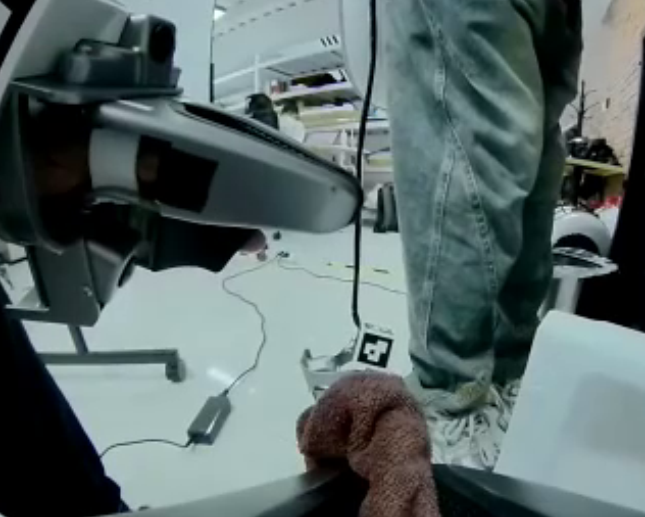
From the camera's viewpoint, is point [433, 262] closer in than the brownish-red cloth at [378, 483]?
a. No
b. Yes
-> a. No
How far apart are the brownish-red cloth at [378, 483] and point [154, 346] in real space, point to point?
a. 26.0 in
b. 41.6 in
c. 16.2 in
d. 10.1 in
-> b. 41.6 in
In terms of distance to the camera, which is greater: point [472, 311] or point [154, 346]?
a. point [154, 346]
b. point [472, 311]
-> a. point [154, 346]
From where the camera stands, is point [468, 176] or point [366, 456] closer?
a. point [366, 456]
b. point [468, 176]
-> a. point [366, 456]
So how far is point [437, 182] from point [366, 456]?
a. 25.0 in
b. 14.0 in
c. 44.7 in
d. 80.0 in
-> b. 14.0 in
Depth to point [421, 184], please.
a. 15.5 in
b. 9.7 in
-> a. 15.5 in
